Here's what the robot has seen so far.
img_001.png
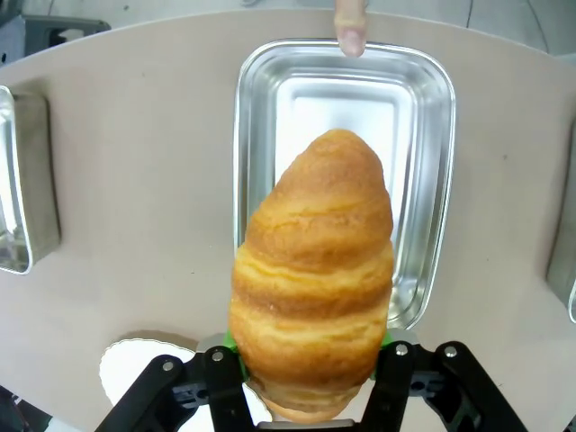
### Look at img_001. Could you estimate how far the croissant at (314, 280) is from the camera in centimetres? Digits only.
9.4

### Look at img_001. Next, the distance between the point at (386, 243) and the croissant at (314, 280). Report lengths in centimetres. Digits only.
2.6

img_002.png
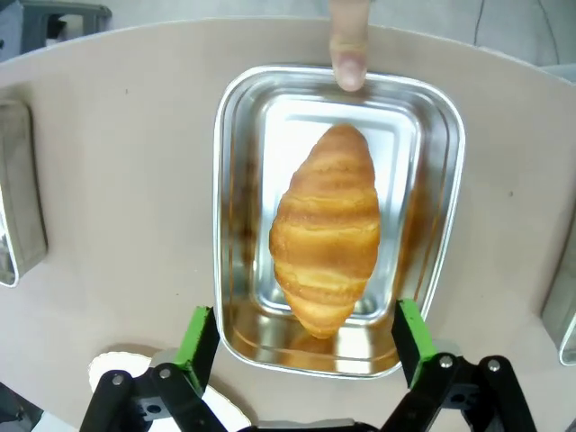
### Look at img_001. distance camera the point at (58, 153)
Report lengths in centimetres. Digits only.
25.8

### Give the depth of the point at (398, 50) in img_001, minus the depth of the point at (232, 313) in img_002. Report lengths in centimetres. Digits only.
-5.6

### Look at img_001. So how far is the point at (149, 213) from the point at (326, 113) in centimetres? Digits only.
16.8

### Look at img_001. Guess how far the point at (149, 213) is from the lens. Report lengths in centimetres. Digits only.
26.4

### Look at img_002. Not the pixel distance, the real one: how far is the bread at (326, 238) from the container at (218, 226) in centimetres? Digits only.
6.0

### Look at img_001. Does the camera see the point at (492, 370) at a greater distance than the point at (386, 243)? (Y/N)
Y

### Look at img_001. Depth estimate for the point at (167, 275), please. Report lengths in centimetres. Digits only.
28.0

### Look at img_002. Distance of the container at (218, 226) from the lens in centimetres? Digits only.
17.5

